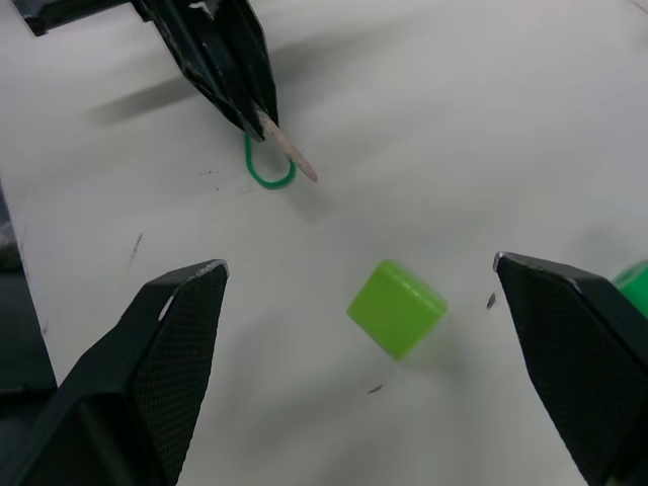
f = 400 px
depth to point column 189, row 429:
3 in.
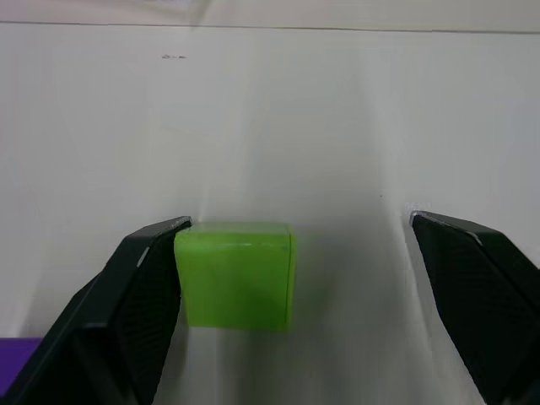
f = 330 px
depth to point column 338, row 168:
5 in.
